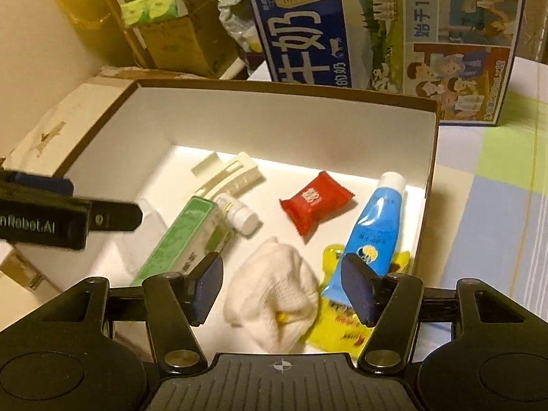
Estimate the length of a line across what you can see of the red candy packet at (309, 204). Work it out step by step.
Physical size ~ 6.0 cm
Edges: (291, 220), (337, 182)
Size in pixels = sqrt((337 - 291)**2 + (220 - 182)**2) = 60 px
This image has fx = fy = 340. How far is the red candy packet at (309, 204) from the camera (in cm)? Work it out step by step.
Depth = focal length * physical size / size in pixels = 340 * 6.0 / 60 = 34.0 cm
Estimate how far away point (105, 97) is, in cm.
124.8
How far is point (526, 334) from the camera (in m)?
0.06
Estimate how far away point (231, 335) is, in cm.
28.3
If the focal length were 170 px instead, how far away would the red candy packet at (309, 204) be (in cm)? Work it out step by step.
Depth = focal length * physical size / size in pixels = 170 * 6.0 / 60 = 17.0 cm
